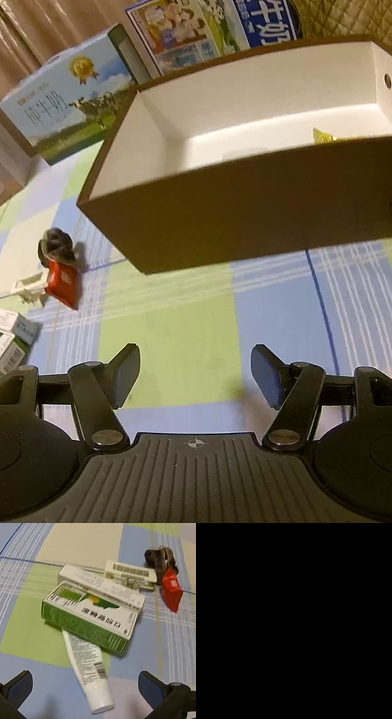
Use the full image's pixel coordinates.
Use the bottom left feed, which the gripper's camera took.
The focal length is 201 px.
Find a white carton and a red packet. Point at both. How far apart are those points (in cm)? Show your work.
White carton: pixel (104, 584), depth ~ 27.2 cm
Red packet: pixel (171, 589), depth ~ 28.7 cm
Offset in the image plane ~ 10.5 cm
Depth offset = 28.7 - 27.2 = 1.5 cm
Total distance = sqrt(offset in the image plane**2 + depth offset**2) = sqrt(10.5**2 + 1.5**2) = 10.6 cm
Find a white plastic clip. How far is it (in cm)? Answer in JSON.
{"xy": [131, 573], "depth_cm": 30.7}
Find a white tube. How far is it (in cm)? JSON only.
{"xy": [91, 672], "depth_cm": 22.6}
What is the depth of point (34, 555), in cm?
34.1
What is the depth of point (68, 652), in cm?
24.6
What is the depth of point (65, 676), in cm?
24.1
